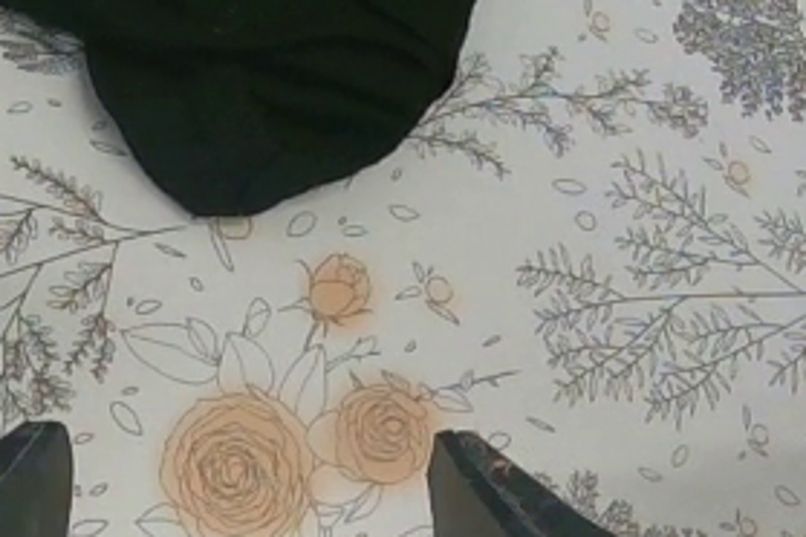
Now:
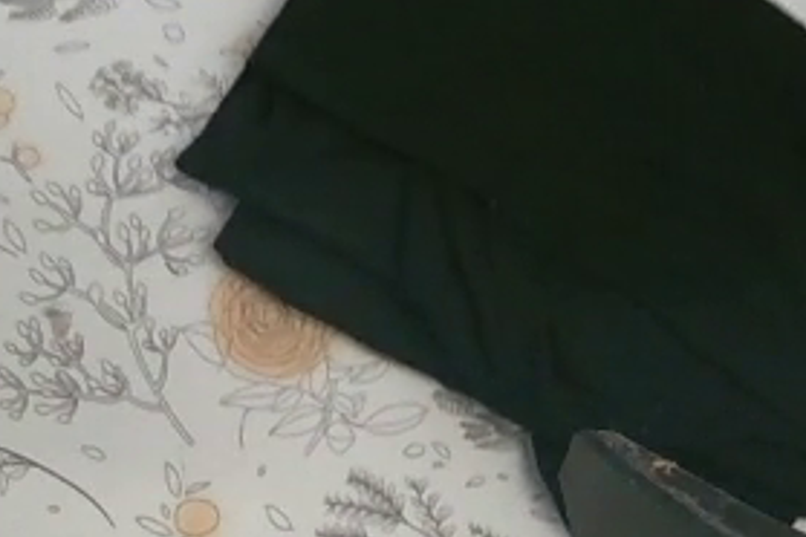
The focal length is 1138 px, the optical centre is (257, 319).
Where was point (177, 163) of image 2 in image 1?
out of view
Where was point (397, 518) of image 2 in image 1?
out of view
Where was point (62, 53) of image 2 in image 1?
out of view
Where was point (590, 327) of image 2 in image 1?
out of view
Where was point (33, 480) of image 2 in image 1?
out of view
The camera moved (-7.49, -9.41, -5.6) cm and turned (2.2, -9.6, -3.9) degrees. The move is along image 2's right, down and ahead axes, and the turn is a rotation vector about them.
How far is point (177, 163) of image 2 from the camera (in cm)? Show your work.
In image 1: out of view, so can't triangulate
Depth by eye ≈ 34.9 cm
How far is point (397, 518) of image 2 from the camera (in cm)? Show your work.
In image 1: out of view, so can't triangulate
Depth by eye ≈ 34.1 cm
